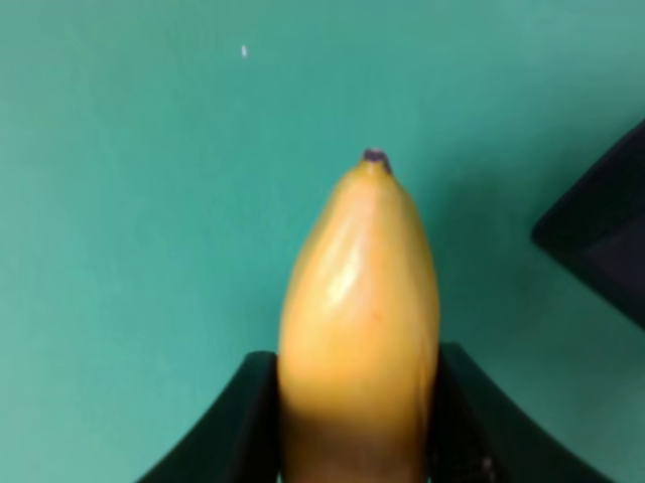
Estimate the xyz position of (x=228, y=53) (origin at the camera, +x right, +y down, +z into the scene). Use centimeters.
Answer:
(-3.5, -7.0, 23.4)

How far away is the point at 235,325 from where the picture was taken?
0.832 ft

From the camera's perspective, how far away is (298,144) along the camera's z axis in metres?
0.243

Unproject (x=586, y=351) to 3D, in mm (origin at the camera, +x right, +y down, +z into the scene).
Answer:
(118, 51, 277)

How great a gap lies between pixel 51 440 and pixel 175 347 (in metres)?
0.064

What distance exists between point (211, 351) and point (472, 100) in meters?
0.148

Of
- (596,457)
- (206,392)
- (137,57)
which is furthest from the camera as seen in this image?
(596,457)

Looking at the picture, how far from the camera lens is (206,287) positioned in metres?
0.249

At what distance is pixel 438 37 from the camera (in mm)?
242

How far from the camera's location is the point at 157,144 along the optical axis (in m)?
0.237

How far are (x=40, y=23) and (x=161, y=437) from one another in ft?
0.555

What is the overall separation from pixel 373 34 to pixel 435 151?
0.171ft

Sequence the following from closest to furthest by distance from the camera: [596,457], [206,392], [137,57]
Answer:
1. [137,57]
2. [206,392]
3. [596,457]

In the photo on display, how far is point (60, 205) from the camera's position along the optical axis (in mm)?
237

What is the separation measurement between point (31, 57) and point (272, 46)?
88 millimetres

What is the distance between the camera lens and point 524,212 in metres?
0.260

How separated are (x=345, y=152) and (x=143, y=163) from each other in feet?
0.258

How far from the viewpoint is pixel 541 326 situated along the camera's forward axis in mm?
271

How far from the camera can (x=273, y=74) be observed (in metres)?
0.237

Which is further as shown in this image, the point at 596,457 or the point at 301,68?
the point at 596,457

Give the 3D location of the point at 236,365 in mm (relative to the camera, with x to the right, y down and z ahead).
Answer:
(-36, 53, 257)

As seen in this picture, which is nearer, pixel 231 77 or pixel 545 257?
pixel 231 77
